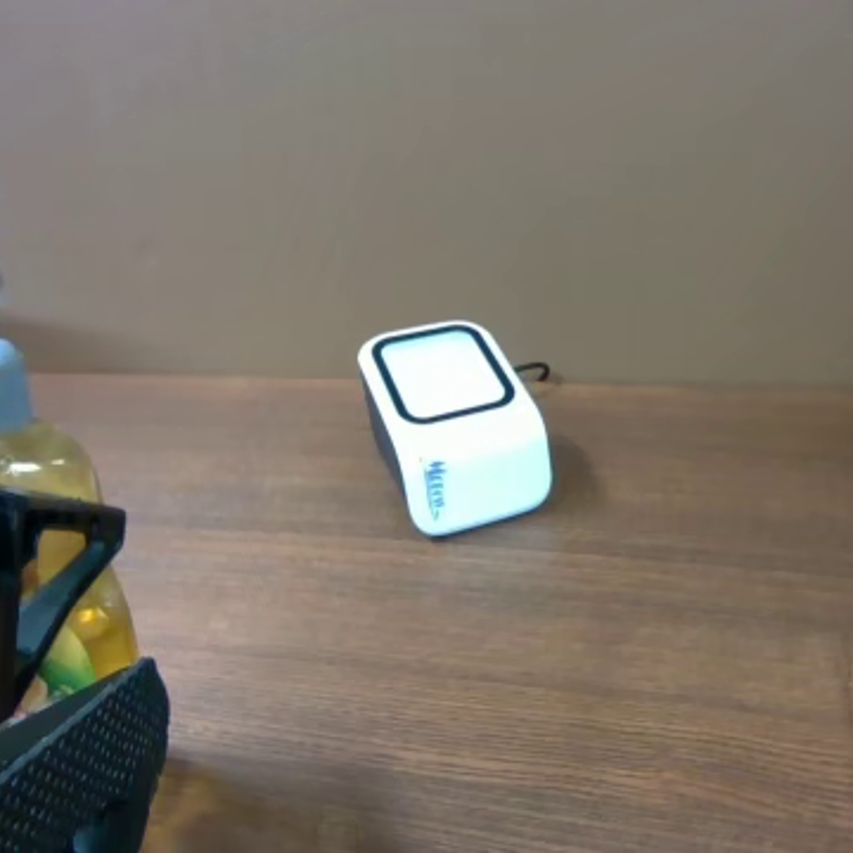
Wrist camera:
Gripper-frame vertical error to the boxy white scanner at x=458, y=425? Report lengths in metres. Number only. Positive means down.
0.112

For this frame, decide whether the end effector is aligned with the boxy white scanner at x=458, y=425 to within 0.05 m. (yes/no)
No

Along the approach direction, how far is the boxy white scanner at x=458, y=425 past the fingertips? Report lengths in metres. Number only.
0.329

